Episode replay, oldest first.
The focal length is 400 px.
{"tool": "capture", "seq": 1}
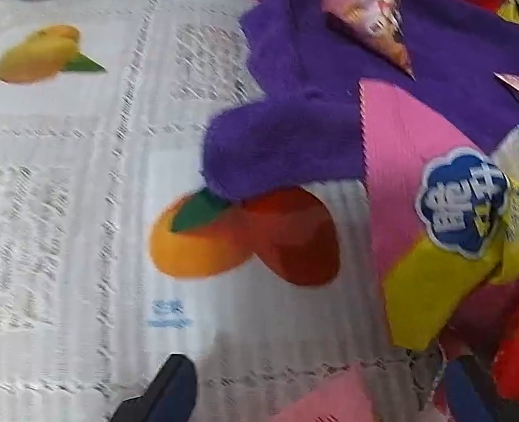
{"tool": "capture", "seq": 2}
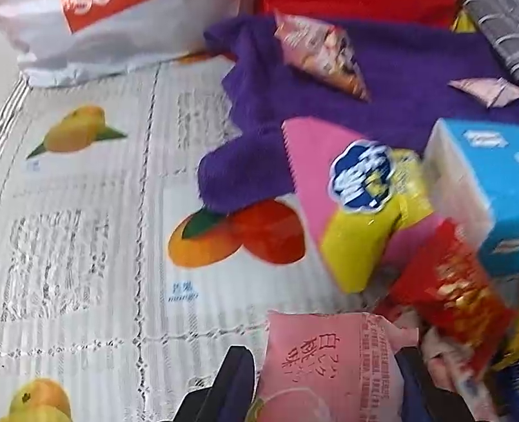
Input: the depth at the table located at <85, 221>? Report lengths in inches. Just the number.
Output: 9.7
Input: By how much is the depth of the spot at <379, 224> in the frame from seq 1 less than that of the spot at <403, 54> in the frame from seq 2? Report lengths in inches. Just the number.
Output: 10.3
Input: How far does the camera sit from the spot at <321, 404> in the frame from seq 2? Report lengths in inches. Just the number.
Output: 3.7
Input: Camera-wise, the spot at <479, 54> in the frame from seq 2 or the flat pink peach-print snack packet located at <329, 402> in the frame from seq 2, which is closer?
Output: flat pink peach-print snack packet located at <329, 402> in the frame from seq 2
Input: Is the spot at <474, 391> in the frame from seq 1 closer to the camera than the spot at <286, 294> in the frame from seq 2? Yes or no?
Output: yes
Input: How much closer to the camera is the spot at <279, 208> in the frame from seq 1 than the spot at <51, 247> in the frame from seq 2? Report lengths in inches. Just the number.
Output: 2.1
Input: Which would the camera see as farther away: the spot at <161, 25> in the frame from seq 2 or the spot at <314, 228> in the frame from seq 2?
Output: spot at <161, 25> in the frame from seq 2
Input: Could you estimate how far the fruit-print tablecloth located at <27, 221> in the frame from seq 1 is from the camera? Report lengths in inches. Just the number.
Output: 6.0
